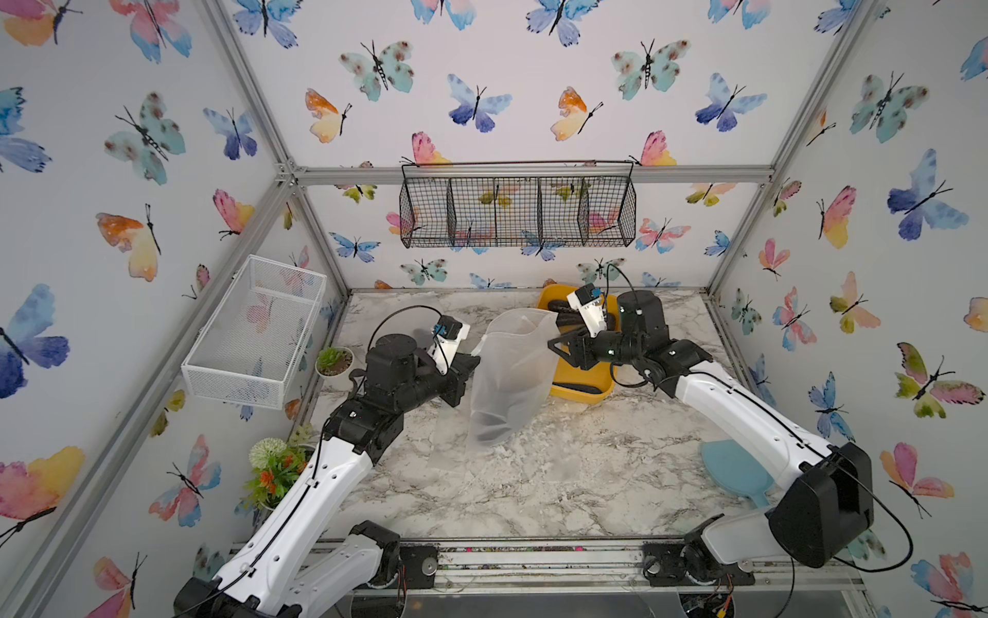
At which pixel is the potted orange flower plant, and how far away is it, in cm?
(275, 466), 69.7 cm
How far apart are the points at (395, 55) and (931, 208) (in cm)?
97.8
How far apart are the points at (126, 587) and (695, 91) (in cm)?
133.2
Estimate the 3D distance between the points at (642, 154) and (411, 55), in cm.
56.0
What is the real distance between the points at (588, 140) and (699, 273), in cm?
58.7
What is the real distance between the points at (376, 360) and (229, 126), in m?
0.65
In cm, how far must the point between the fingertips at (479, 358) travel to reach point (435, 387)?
12.5
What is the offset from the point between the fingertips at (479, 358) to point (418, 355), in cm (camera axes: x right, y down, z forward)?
-7.5, -1.7, -16.2
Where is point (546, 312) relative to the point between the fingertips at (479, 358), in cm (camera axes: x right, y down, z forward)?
13.4, -8.9, 8.5
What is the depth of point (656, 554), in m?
0.76
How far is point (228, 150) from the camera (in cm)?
78.4
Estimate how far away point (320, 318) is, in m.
1.17
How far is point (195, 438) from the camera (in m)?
0.71
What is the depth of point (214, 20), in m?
0.71
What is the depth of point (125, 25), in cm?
58.6
